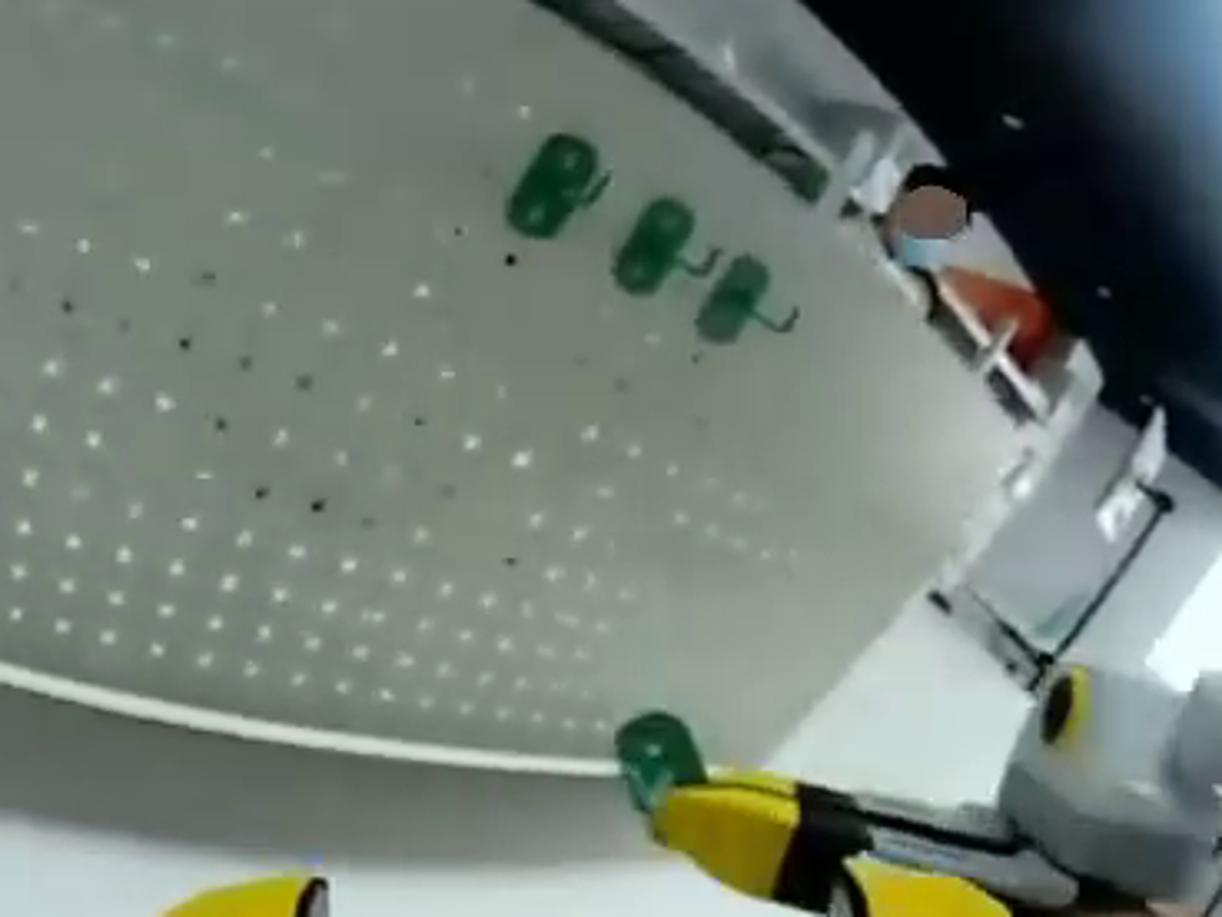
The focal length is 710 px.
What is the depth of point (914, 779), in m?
0.783
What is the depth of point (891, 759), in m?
0.795
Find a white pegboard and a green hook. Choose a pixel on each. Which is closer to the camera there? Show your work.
White pegboard: pixel (230, 367), depth: about 24.3 cm
Green hook: pixel (659, 759), depth: about 20.3 cm
Depths: 20.3 < 24.3
Answer: green hook
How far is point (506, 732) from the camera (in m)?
0.435
